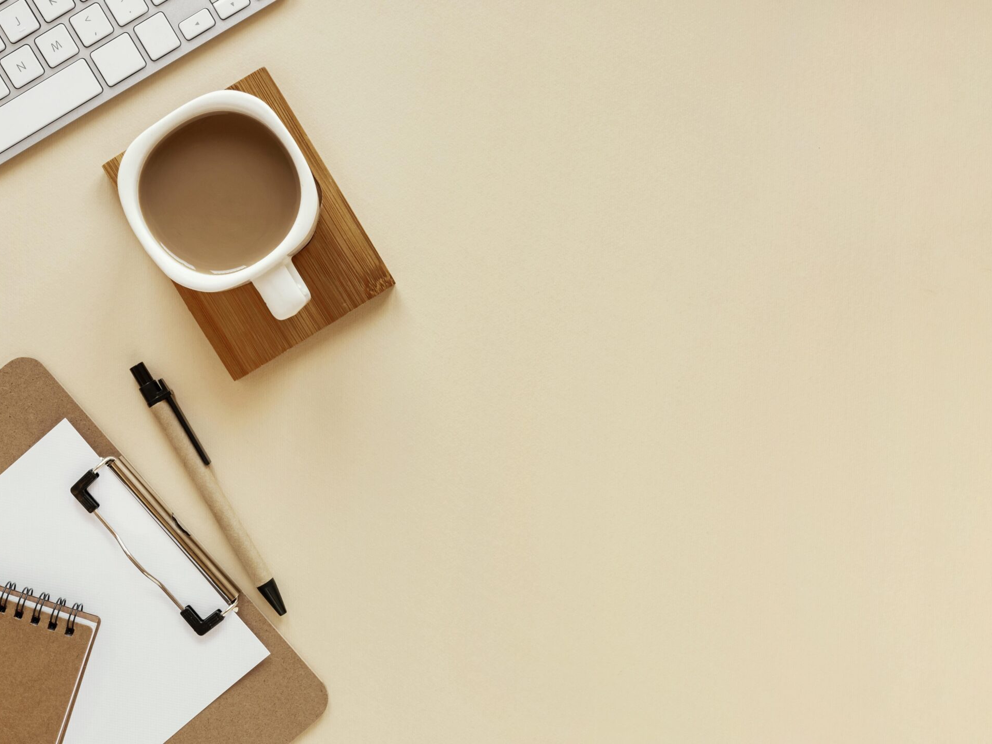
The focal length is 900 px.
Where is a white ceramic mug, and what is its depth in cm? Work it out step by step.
Position in the image: (273, 262)
Edges: (164, 119), (299, 307)
Span in the image = √((299 − 164)² + (307 − 119)²) = 231 px
Physical span ≈ 9.5 cm
Distance = focal length × physical span / span in the image = 900 × 9.5 / 231 = 37.0 cm
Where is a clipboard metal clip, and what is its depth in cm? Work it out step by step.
Position in the image: (172, 532)
Edges: (95, 466), (227, 615)
Span in the image = √((227 − 95)² + (615 − 466)²) = 199 px
Physical span ≈ 9.6 cm
Distance = focal length × physical span / span in the image = 900 × 9.6 / 199 = 43.4 cm
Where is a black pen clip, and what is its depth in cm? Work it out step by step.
Position in the image: (167, 396)
Edges: (137, 364), (209, 464)
Span in the image = √((209 − 137)² + (464 − 364)²) = 123 px
Physical span ≈ 5.9 cm
Distance = focal length × physical span / span in the image = 900 × 5.9 / 123 = 43.2 cm
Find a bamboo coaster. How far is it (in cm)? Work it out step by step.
Position in the image: (319, 266)
Edges: (266, 361), (295, 115)
Span in the image = √((295 − 266)² + (361 − 115)²) = 248 px
Physical span ≈ 11.9 cm
Distance = focal length × physical span / span in the image = 900 × 11.9 / 248 = 43.2 cm
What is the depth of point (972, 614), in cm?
47.2
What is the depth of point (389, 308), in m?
0.443
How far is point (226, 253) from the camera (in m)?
0.398
